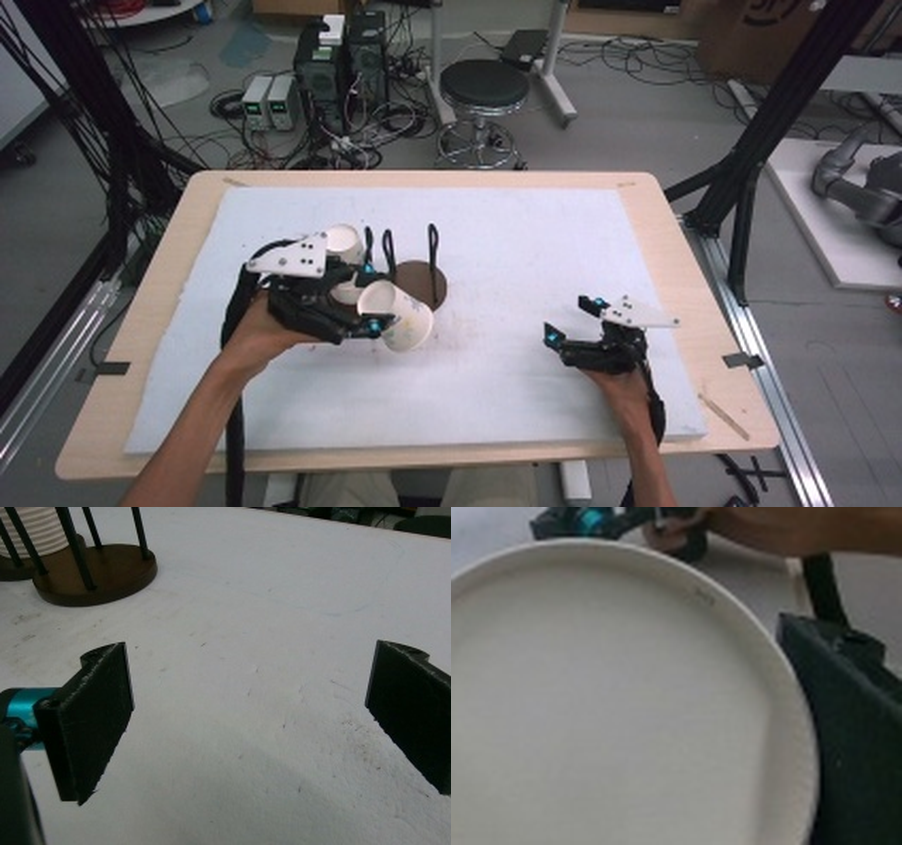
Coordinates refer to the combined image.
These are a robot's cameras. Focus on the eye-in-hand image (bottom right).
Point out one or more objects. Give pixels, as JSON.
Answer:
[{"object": "paper cup", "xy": [589, 764]}]

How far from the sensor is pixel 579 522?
0.33 metres

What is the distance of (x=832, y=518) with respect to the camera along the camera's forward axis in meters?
0.41

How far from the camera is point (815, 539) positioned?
1.390ft

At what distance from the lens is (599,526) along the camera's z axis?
0.32 meters

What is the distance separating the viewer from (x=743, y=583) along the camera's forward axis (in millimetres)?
448
